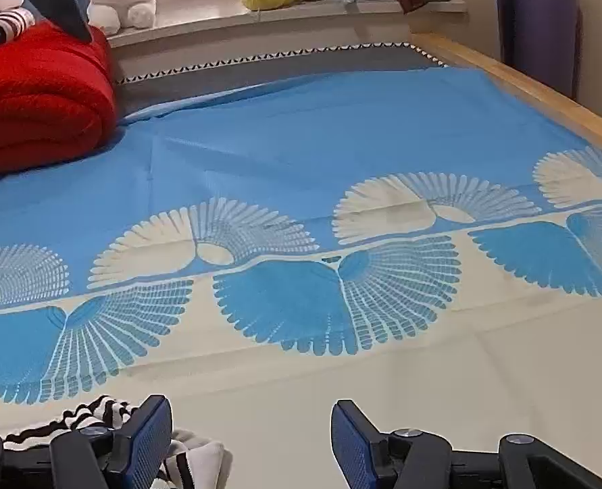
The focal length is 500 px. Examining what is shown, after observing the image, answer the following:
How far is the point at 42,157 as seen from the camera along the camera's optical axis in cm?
87.3

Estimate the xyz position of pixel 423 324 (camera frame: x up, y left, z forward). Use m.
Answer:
(-0.073, -0.115, 0.458)

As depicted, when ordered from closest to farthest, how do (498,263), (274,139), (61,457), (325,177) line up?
(61,457) → (498,263) → (325,177) → (274,139)

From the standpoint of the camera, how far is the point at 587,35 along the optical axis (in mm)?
1115

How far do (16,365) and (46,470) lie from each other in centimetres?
45.4

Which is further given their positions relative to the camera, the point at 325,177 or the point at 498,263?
the point at 325,177

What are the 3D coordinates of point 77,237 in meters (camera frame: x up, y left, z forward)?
(0.014, 0.307, 0.647)

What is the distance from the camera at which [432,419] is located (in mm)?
368

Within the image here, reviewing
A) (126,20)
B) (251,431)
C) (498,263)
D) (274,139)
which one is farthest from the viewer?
(126,20)

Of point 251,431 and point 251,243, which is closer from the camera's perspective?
point 251,431

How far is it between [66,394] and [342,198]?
0.417 metres

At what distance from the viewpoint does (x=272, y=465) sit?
346 mm

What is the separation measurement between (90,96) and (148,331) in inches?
23.09

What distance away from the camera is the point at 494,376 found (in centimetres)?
39.8

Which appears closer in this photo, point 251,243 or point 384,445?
point 384,445

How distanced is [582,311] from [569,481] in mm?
450

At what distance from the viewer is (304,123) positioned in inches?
35.62

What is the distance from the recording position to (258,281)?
0.533m

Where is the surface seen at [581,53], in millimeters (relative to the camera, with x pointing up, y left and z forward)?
(536, -776, 1159)

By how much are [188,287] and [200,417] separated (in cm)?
17.9

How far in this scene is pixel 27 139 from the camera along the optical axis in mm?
840

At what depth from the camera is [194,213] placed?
0.666 metres

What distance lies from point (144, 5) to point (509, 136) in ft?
3.474
